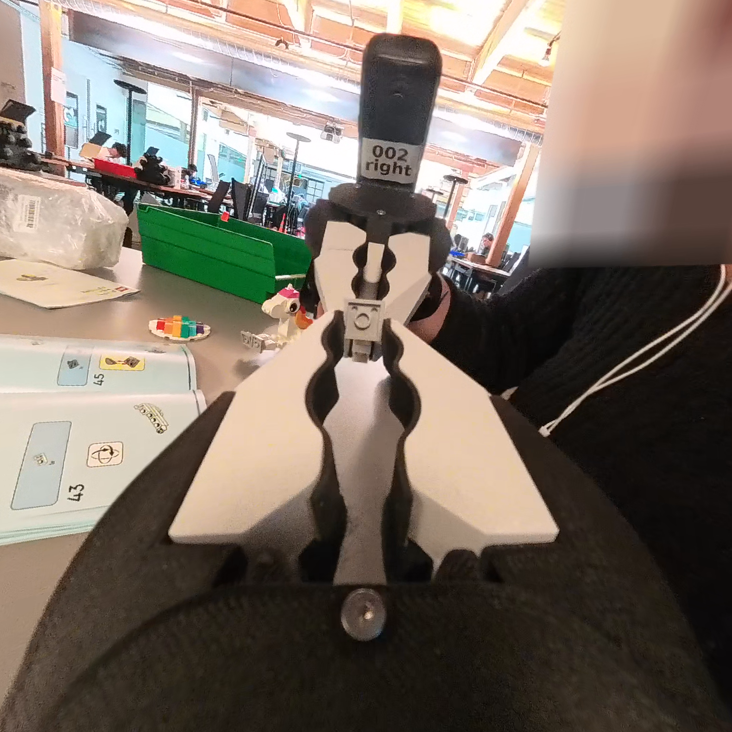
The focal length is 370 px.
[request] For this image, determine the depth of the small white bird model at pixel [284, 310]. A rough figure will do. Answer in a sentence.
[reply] The camera's distance to the small white bird model at pixel [284, 310] comes out to 41 centimetres.
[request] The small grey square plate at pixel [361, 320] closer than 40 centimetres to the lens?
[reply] yes
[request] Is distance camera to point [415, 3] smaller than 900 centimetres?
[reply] yes
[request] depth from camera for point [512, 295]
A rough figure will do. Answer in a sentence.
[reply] Point [512, 295] appears at a camera distance of 40 centimetres.
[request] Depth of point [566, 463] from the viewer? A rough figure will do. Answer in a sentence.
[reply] The camera is separated from point [566, 463] by 8 centimetres.
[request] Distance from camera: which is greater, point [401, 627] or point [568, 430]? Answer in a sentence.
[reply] Of point [401, 627] and point [568, 430], the one farther from the camera is point [568, 430].
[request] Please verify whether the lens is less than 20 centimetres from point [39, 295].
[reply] no
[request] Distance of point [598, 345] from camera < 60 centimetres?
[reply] yes
